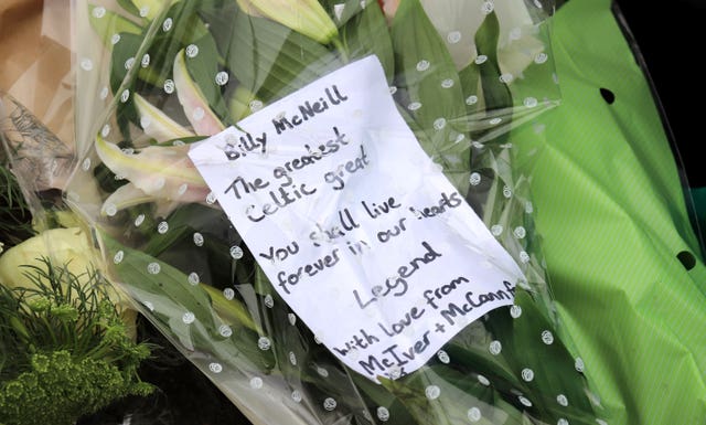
Need depth of the green leaf near (491, 65) from the camera. (Unit: mm) Format: JSON

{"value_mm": 1054}

How far is the white lily near (151, 176) to the handwritten note near (355, 222)? (Unit: mm) Format: JSON

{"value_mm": 150}

Depth of the white lily near (151, 176) from the viewer? (Unit: mm) Format: JSON

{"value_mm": 988}

Could you estimate how far the handwritten note near (355, 222) is from the camera? (Unit: mm) Format: JSON

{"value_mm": 994}

depth of the point at (76, 186)
(Unit: mm) Format: JSON

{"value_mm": 1023}

Not the pixel distance, the real one: how far is the point at (441, 225) from the green leaf near (491, 65)? (Unit: mm) Format: JSON

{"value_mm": 138}

Between the point at (76, 186) and the point at (102, 51), how far is it? (Unit: mm) Format: JSON

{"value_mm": 115}

What's the depth to the point at (190, 225)? (Unit: mm) Format: JSON

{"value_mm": 990}

